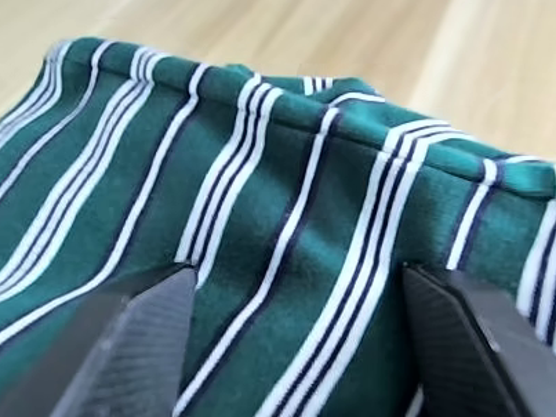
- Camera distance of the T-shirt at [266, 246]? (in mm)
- about 104 millimeters
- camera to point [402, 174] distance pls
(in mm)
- about 106 millimeters
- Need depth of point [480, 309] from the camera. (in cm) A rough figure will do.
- about 7 centimeters
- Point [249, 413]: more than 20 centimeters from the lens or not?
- no
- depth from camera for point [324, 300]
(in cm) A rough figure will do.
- about 10 centimeters
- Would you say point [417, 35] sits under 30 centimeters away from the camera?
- yes
